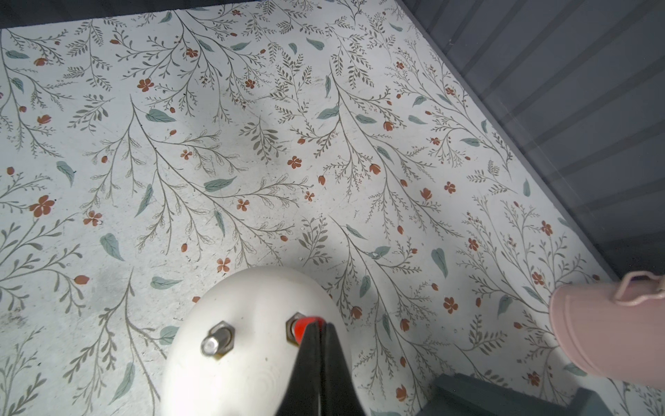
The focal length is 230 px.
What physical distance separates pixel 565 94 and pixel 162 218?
1.769ft

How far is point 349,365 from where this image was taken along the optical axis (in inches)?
2.78

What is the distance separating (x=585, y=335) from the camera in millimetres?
251

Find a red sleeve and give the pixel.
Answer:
(304, 323)

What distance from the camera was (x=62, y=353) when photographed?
188 mm

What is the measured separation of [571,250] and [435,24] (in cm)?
42.2

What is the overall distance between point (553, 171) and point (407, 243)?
296mm

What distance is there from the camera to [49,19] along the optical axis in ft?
0.982

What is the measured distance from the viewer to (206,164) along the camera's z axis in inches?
10.56

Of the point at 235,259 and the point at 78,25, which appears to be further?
the point at 78,25

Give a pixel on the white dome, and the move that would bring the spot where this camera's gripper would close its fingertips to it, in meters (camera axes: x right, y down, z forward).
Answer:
(252,378), offset (-0.033, 0.025, 0.012)

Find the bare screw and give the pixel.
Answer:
(216, 341)

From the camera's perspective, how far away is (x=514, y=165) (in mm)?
358

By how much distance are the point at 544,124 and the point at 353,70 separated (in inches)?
12.10

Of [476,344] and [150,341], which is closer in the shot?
[150,341]

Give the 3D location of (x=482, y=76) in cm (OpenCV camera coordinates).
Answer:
(28.2, -20.9, 40.9)

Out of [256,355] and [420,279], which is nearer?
[256,355]

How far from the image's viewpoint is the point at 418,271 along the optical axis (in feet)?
0.882

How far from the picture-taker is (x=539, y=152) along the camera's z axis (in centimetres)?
37.7

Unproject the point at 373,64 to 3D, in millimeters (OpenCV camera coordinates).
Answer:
(83, -213, 382)
